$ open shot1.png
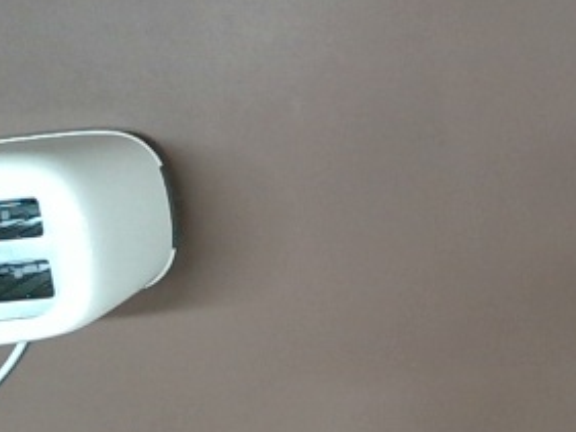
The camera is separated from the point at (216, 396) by seventy-two centimetres.
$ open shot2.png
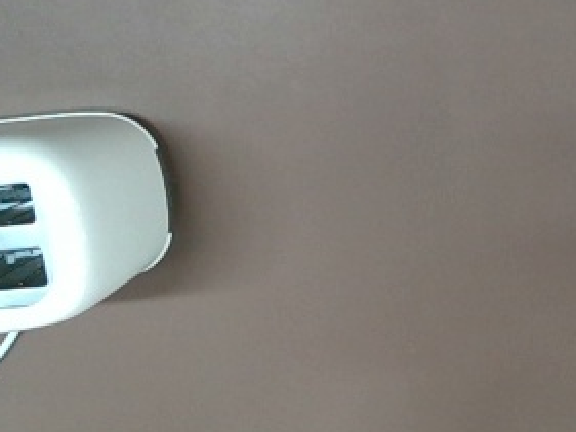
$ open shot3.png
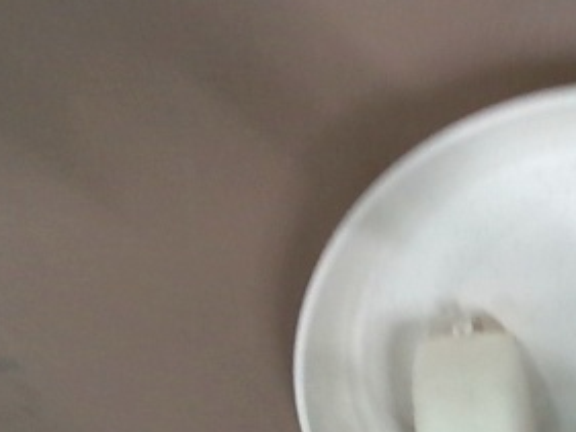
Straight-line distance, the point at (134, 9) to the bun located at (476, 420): seventeen centimetres.
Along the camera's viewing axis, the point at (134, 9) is twenty-six centimetres out.
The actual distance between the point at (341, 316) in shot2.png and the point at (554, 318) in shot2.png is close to eighteen centimetres.
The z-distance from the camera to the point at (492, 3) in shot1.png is sixty-one centimetres.
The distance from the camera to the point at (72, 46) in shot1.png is sixty-nine centimetres.
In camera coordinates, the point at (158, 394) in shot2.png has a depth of seventy-two centimetres.
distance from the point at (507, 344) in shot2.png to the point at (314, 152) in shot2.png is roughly twenty-three centimetres
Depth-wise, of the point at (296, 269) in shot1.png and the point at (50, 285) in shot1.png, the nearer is the point at (50, 285) in shot1.png.
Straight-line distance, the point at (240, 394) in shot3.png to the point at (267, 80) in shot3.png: twelve centimetres.
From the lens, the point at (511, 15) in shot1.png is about sixty-one centimetres away.
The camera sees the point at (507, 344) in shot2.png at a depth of sixty-five centimetres.
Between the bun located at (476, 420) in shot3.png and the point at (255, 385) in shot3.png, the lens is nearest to the bun located at (476, 420) in shot3.png.
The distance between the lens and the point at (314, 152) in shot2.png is sixty-five centimetres.
